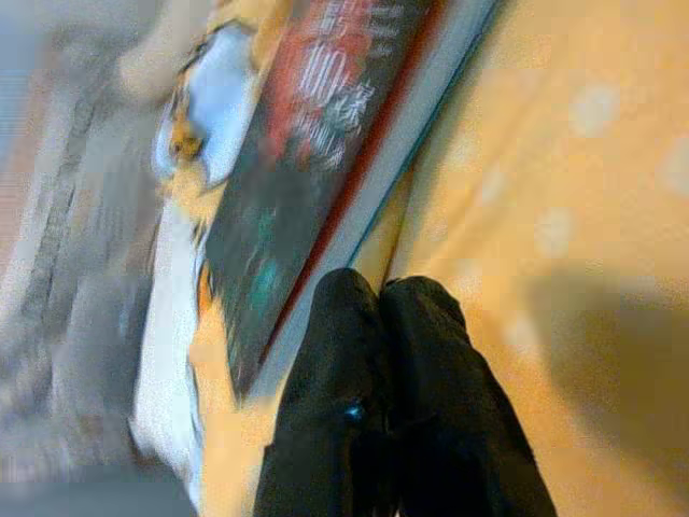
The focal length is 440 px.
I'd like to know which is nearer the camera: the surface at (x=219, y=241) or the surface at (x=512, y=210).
surface at (x=512, y=210)
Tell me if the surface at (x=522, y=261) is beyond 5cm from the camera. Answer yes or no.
yes
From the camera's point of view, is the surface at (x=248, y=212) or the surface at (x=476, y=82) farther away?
surface at (x=248, y=212)
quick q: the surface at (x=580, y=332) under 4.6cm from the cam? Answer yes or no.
no
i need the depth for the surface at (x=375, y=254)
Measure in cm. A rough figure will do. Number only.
14
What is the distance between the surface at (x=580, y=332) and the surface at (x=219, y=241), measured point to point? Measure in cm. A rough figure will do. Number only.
19
